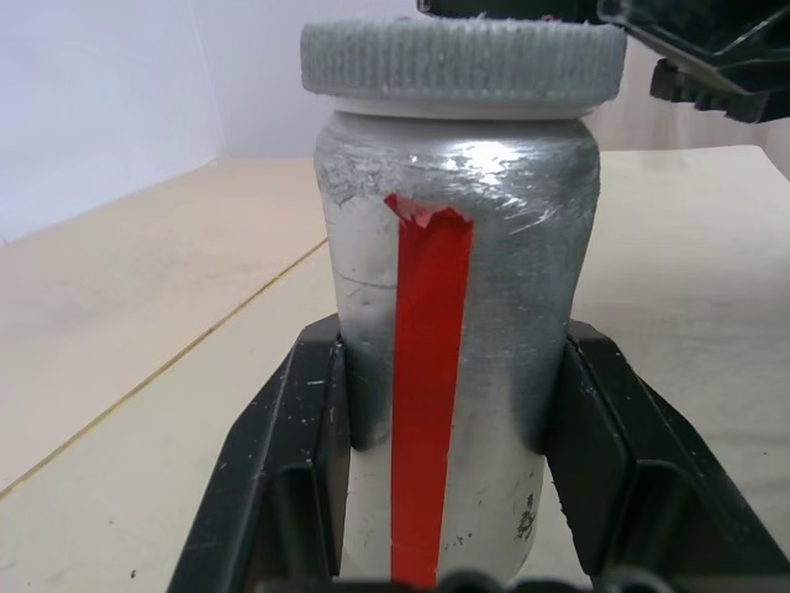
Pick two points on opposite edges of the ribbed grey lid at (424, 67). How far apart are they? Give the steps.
Actual size ≈ 4.1 cm
Endpoints: (302, 64), (621, 73)
Apparent size = √((621 - 302)² + (73 - 64)²) = 319 px
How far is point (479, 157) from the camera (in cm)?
6.0
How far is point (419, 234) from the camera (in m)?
0.06
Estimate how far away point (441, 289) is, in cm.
6.3
